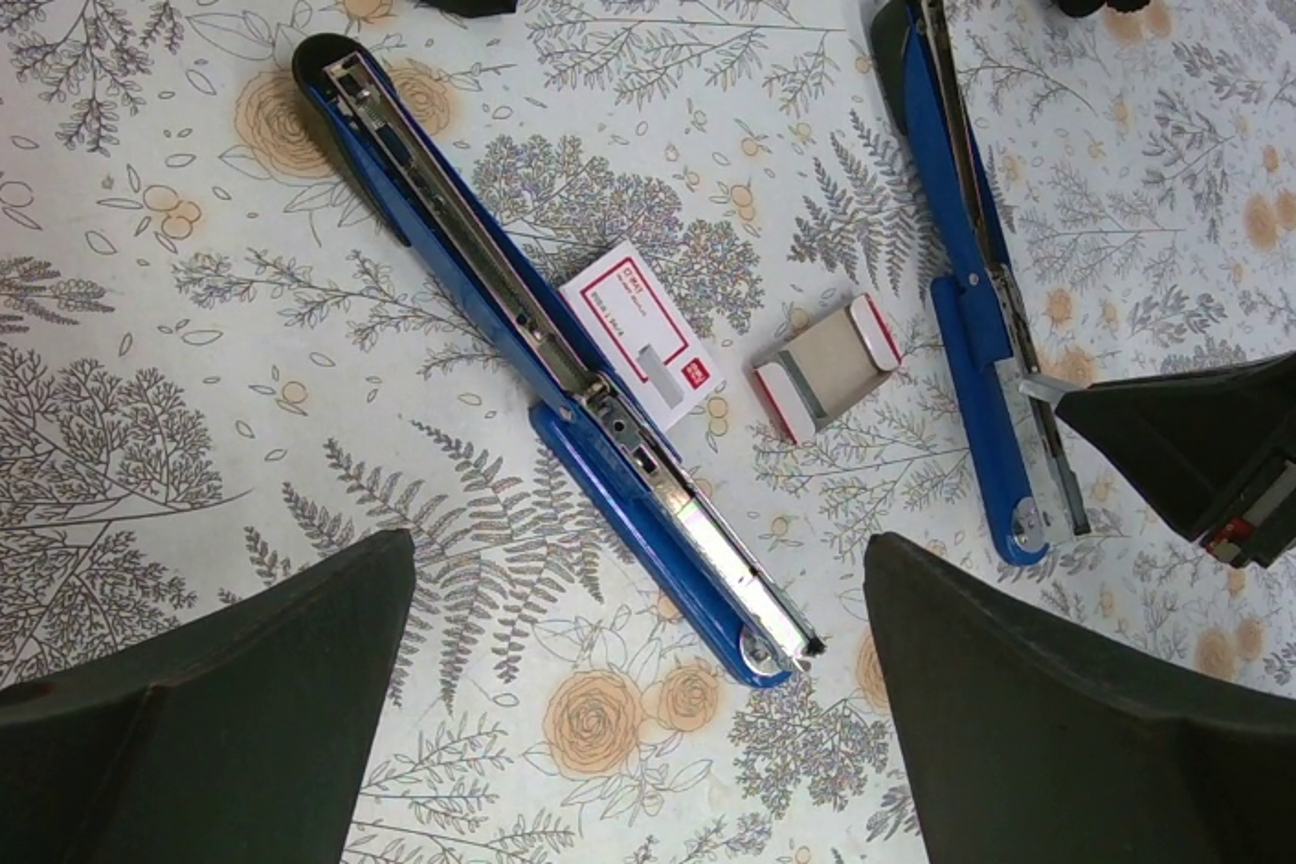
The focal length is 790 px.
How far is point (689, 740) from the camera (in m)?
0.313
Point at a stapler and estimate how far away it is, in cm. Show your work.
Location: (592, 422)
Endpoints: (303, 43), (786, 676)
Size in the image = sqrt((786 - 303)^2 + (676 - 43)^2) = 796 px
Actual size: about 28.5 cm
Depth = focal length * actual size / size in the image = 790 * 28.5 / 796 = 28.3 cm
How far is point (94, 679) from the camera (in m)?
0.080
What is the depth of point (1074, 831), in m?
0.077
